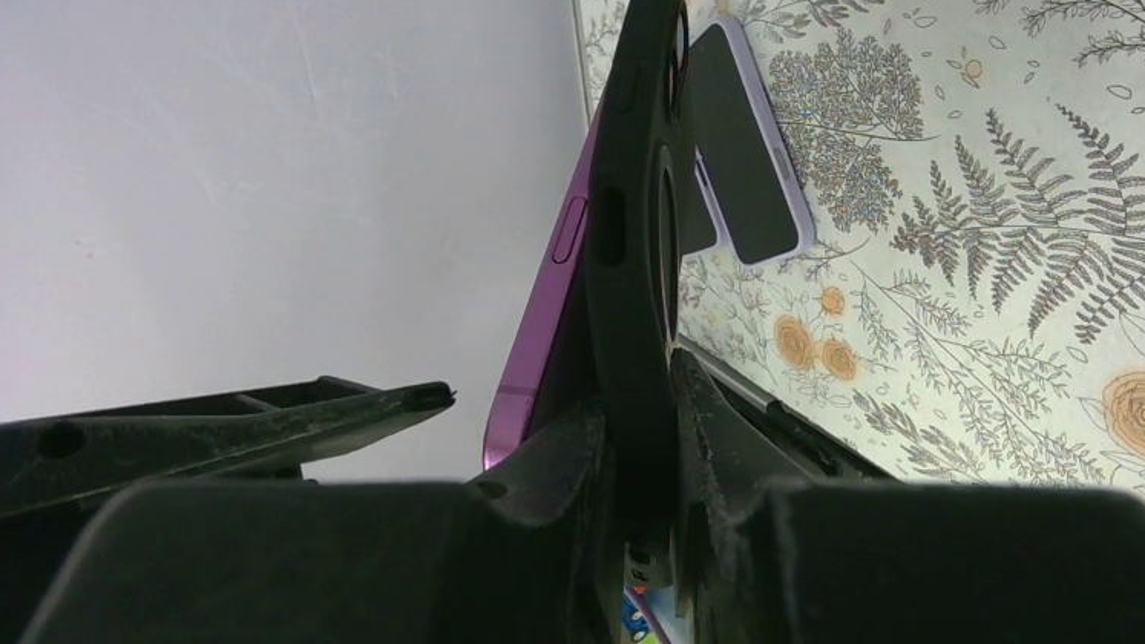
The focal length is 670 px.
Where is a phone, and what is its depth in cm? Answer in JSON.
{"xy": [744, 157], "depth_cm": 41.2}
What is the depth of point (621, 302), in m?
0.111
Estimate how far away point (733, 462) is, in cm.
8.4
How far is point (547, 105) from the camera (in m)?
0.684
